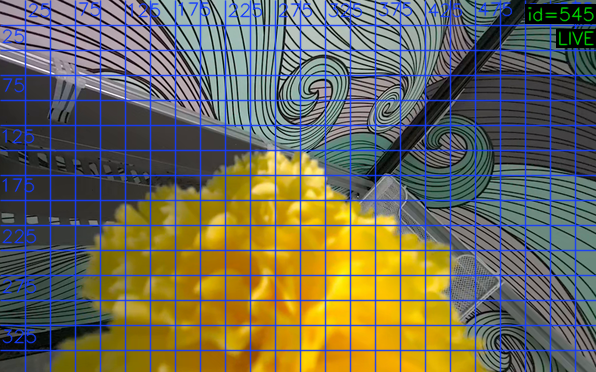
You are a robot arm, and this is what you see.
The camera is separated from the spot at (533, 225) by 65.4 cm.
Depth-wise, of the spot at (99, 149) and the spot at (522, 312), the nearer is the spot at (99, 149).
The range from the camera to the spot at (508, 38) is 70.0 cm.
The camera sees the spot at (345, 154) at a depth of 69.5 cm.
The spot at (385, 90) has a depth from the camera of 62.9 cm.
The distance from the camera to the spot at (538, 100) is 66.6 cm.
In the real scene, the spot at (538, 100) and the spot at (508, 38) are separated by 13.1 cm, point to point.
